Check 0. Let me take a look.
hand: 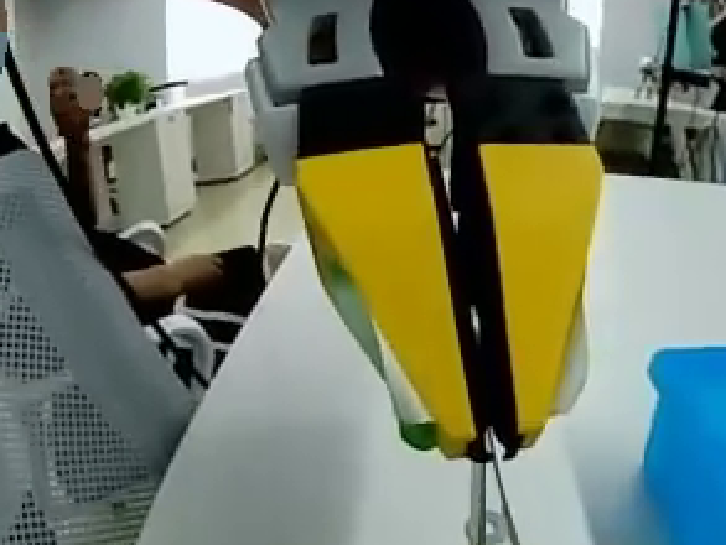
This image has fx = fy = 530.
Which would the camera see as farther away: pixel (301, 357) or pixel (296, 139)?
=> pixel (301, 357)
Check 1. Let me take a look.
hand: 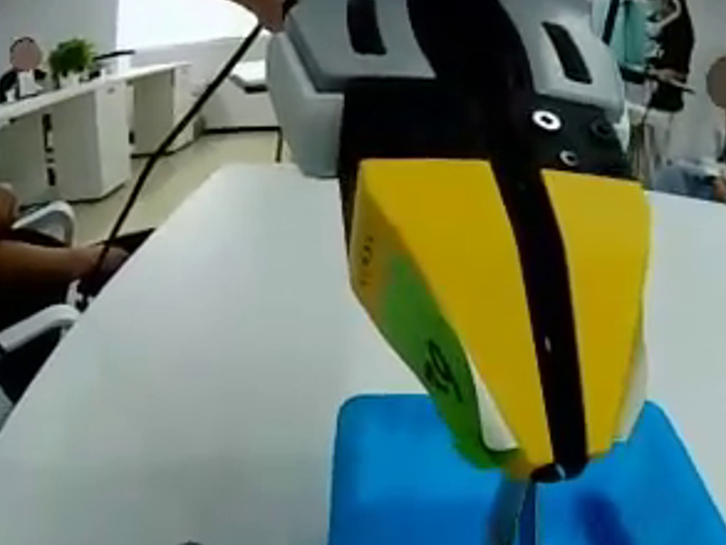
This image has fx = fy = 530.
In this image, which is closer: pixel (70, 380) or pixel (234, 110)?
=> pixel (70, 380)
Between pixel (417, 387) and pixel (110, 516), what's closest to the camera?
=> pixel (110, 516)
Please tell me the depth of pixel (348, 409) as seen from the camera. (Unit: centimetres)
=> approx. 17.5 cm
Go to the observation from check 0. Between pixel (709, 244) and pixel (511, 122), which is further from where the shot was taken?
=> pixel (709, 244)
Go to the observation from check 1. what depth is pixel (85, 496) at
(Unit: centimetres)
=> approx. 19.9 cm
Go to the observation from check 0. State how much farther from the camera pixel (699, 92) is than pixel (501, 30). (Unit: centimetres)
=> approx. 170.5 cm
